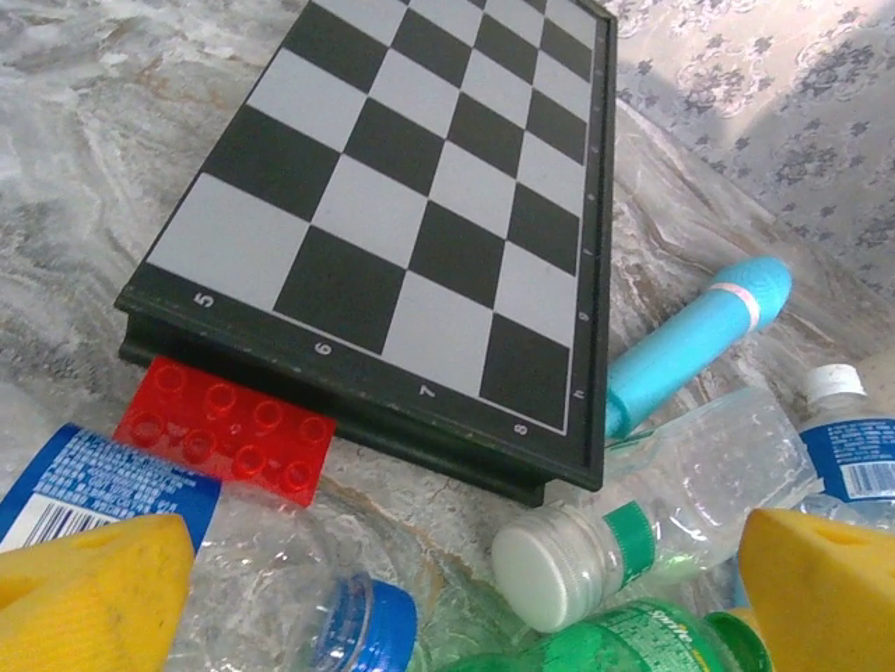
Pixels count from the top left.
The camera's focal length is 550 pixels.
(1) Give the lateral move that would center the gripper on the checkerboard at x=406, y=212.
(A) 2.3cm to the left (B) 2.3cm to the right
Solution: (A)
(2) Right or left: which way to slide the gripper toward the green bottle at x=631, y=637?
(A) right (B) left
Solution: (A)
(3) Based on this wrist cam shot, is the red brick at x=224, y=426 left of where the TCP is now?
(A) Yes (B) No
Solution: (A)
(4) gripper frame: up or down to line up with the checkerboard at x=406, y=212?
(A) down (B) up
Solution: (B)
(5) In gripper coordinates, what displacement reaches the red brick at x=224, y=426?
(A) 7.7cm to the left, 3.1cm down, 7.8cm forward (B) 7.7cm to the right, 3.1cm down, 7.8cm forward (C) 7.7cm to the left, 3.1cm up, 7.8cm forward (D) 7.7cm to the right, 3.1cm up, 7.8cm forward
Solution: (A)
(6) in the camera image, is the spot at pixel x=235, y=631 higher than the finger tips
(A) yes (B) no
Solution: (B)
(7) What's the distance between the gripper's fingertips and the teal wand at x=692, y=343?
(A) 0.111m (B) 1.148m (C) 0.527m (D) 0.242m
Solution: (D)
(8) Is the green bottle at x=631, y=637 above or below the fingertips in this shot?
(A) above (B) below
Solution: (B)
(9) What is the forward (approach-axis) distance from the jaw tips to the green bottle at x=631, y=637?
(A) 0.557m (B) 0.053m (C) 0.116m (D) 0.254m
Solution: (B)
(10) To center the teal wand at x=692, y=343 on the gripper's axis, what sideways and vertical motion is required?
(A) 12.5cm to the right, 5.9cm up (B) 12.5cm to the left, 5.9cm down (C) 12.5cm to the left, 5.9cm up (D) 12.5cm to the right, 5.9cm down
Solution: (D)
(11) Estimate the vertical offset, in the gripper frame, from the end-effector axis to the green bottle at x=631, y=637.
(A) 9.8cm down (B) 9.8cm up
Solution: (A)
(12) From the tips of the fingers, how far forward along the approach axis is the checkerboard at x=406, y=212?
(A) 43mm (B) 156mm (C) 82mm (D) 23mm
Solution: (B)
